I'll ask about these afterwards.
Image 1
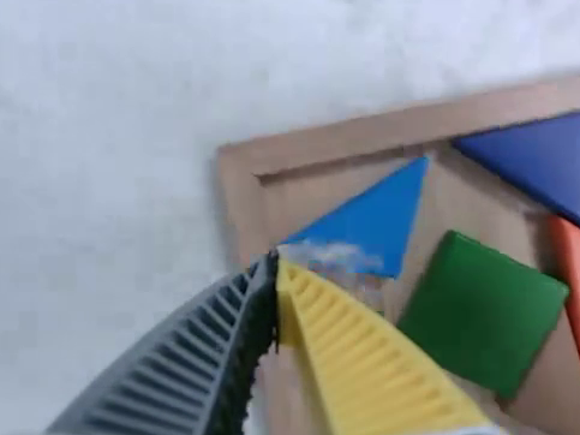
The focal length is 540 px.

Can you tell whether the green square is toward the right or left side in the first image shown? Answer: Right.
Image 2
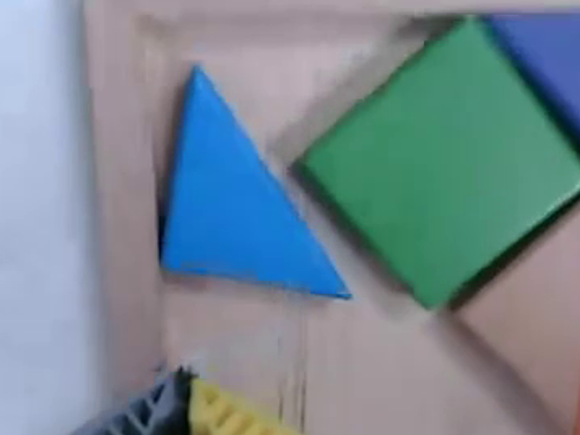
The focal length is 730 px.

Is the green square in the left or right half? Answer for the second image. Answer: Right.
